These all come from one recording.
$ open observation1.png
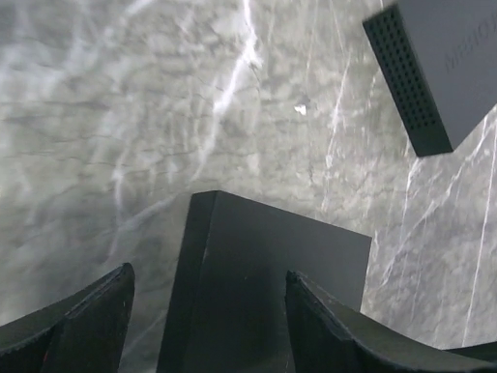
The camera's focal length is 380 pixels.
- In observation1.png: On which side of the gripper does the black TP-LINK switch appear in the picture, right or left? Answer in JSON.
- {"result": "right"}
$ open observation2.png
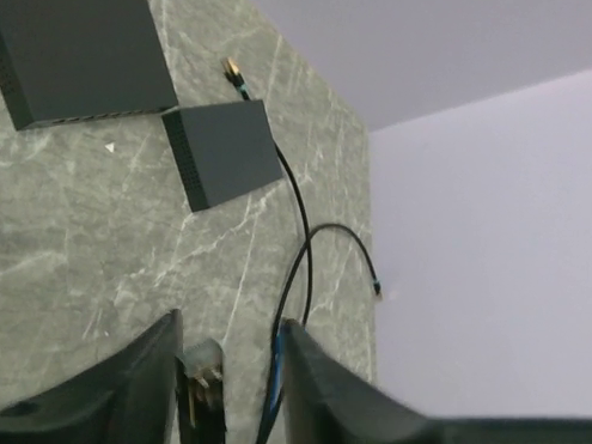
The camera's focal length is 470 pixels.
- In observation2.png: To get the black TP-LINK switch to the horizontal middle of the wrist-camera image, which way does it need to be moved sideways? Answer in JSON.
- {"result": "right"}
